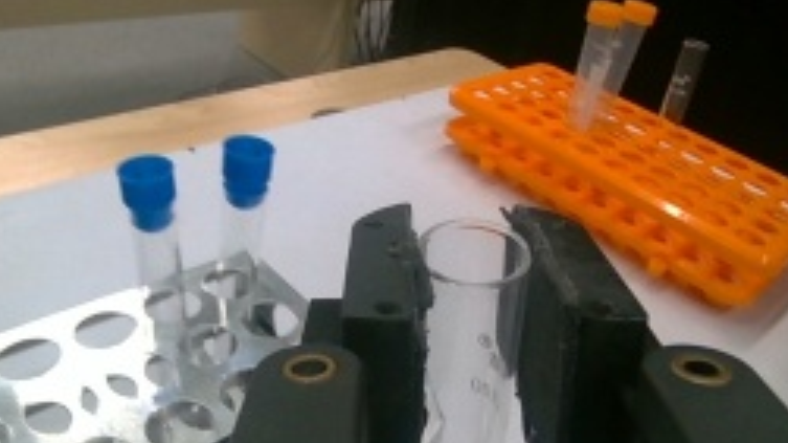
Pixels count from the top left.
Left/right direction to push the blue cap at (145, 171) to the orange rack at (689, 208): right.
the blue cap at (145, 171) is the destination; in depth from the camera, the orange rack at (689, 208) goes closer
